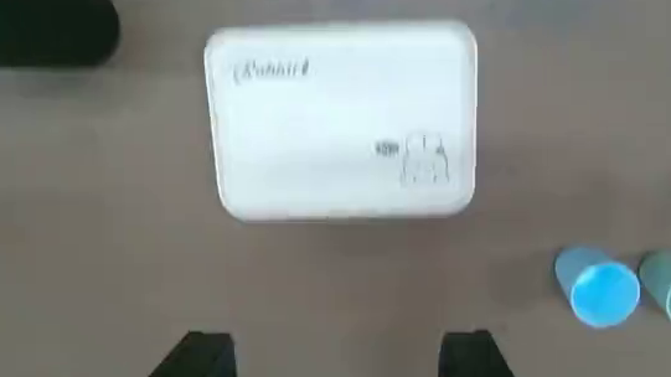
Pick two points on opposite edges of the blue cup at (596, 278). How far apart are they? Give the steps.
Real span ≈ 9.3 cm
Opposite edges: (581, 247), (619, 323)
Apparent span = √((619 − 581)² + (323 − 247)²) = 85 px
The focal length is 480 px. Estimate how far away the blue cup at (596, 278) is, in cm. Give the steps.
Distance from the camera = focal length × real span / apparent span = 480 × 9.3 / 85 = 52.5 cm
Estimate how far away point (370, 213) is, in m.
0.592
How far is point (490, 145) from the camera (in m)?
0.572
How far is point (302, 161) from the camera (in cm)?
57.6
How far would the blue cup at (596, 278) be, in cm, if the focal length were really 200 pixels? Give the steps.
Distance from the camera = focal length × real span / apparent span = 200 × 9.3 / 85 = 21.9 cm
